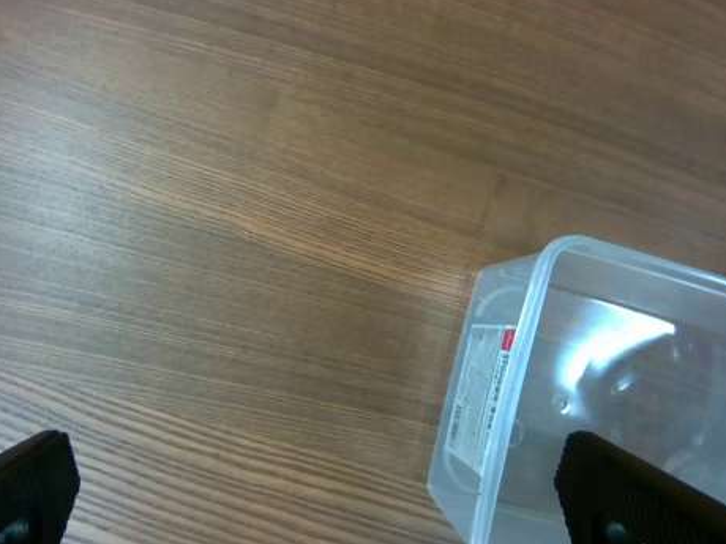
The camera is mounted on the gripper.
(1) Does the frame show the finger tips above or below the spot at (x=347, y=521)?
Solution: In the frame, the finger tips are above the spot at (x=347, y=521).
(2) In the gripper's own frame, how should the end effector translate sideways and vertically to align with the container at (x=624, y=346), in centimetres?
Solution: It's 22.1 centimetres to the right and 13.6 centimetres down in the gripper's frame.
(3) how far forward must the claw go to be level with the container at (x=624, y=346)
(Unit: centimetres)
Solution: 24.0 centimetres more.
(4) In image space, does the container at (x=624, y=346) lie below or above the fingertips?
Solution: The container at (x=624, y=346) appears above the fingertips in the frame.
